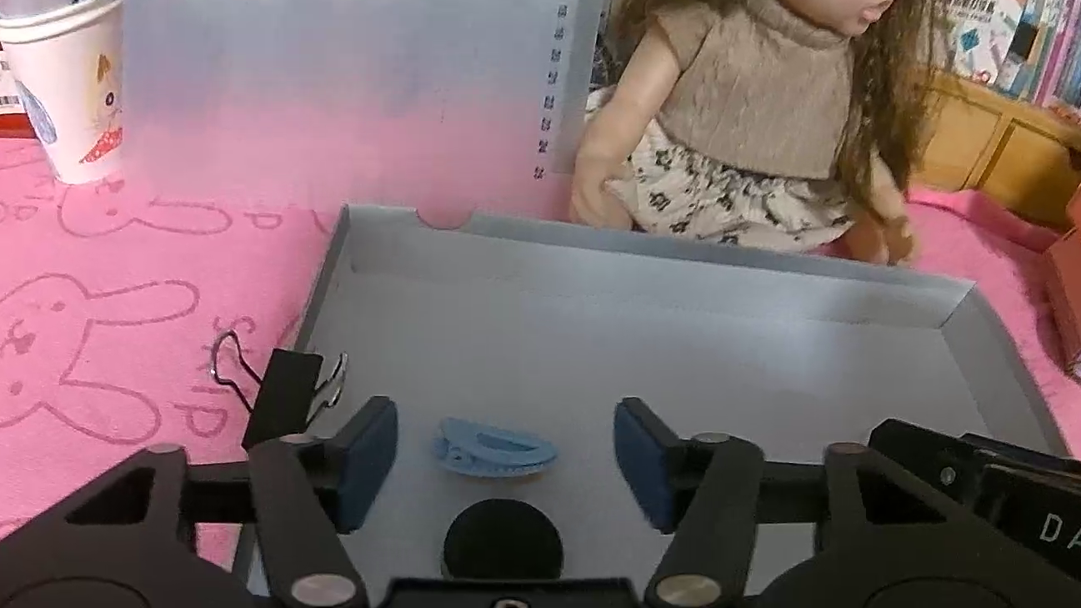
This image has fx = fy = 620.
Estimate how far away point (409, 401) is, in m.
0.202
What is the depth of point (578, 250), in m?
0.238
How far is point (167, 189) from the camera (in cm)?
27.1
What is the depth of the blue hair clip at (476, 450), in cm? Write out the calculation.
Real size: about 3.7 cm
Edge pixels: (433, 441), (548, 466)
Size in pixels = sqrt((548 - 433)^2 + (466 - 441)^2) = 118 px
Depth = focal length * real size / size in pixels = 620 * 3.7 / 118 = 19.4 cm
